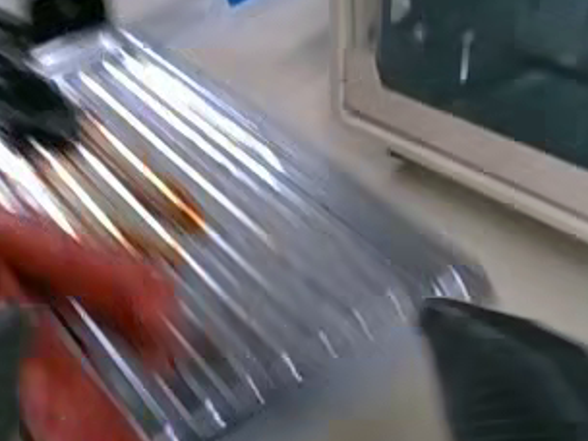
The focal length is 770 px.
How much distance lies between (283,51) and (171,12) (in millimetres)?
82

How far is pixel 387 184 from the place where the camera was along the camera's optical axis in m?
0.392

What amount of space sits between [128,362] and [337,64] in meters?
0.203

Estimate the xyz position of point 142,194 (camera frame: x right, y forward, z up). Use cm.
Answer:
(-5.8, 28.9, 1.0)

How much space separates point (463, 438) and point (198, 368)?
0.143 m

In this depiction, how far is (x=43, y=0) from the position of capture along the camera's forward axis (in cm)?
36.4

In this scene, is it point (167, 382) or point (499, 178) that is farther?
point (499, 178)

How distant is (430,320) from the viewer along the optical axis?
0.105 metres

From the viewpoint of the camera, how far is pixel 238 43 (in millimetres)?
562

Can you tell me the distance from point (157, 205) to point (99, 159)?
0.037 m

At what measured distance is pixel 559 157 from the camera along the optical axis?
308 mm

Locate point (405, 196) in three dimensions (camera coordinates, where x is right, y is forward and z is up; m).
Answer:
(0.053, 0.382, 0.011)

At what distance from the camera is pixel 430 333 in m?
0.106

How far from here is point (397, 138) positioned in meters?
0.370

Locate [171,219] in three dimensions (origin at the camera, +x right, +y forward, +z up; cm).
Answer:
(-4.6, 28.0, 0.0)

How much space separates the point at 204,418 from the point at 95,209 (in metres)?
0.106

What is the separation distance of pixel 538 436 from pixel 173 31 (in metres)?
0.515

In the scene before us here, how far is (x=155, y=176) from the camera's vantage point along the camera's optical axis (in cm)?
29.7

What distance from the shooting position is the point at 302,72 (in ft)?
1.673
